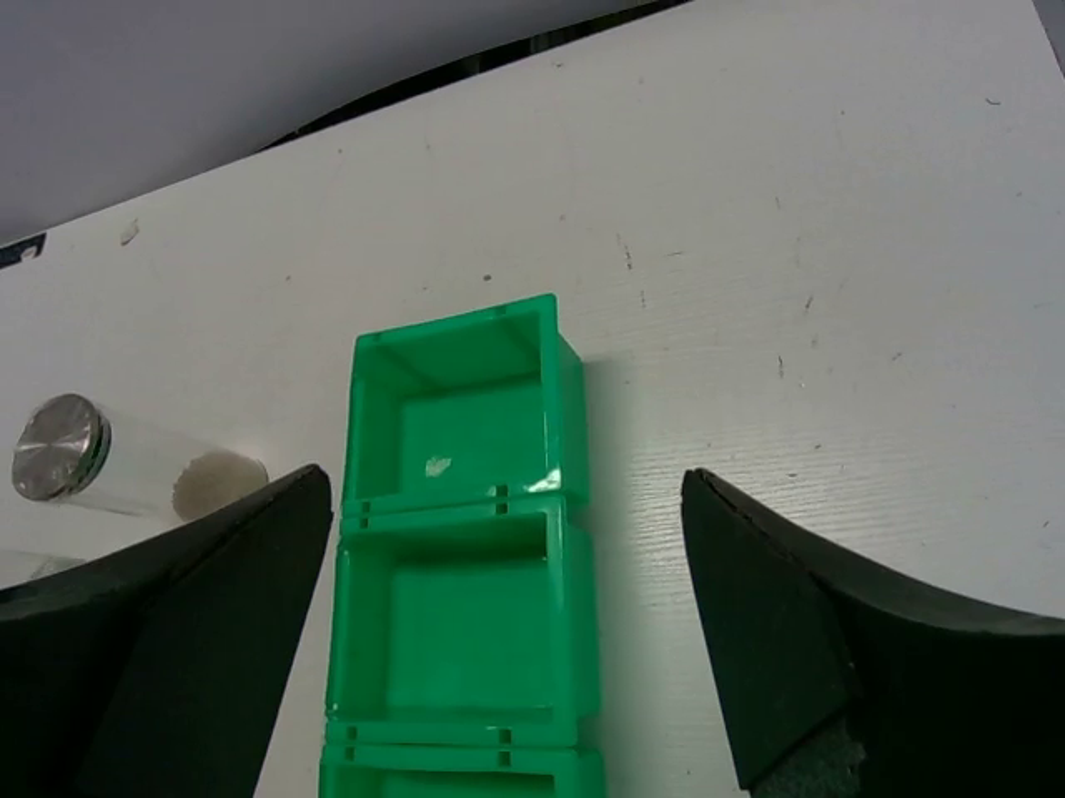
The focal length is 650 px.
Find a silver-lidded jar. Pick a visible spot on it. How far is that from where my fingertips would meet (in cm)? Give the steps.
Where the fingertips would meet: pixel (505, 481), depth ≈ 14.9 cm
Silver-lidded jar: pixel (84, 453), depth ≈ 38.9 cm
Ahead = object depth - fingertip depth = 38.9 - 14.9 = 24.0 cm
Right of the fingertips ≈ -26.5 cm
Down from the fingertips ≈ 1.0 cm
Distance = √(ahead² + right² + down²) = √(24.0² + (-26.5)² + 1.0²) = 35.8 cm
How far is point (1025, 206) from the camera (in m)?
0.376
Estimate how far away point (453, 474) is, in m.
0.459
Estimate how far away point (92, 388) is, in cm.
65.3
